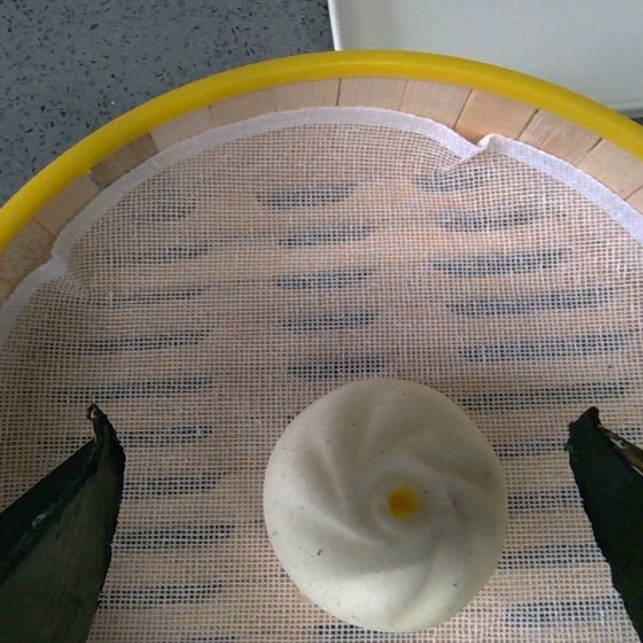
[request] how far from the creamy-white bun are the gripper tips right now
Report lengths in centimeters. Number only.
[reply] 1.7
